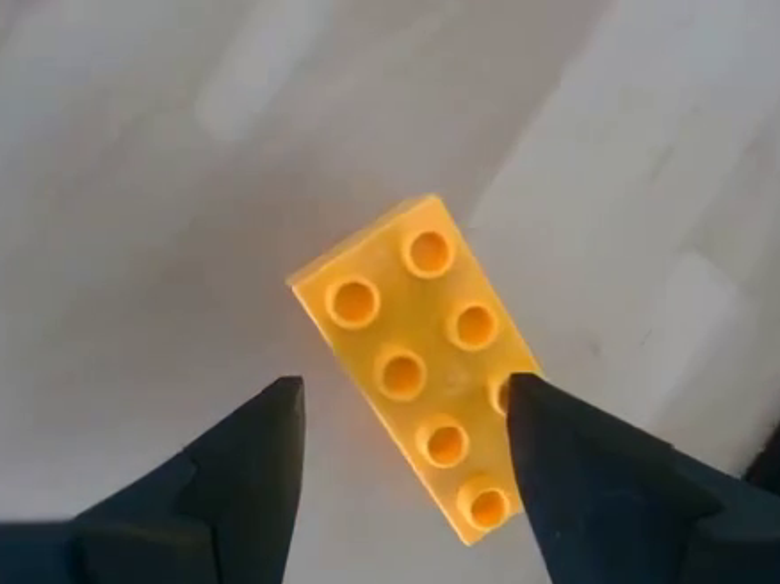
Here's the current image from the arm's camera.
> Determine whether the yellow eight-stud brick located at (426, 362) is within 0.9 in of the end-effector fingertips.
yep
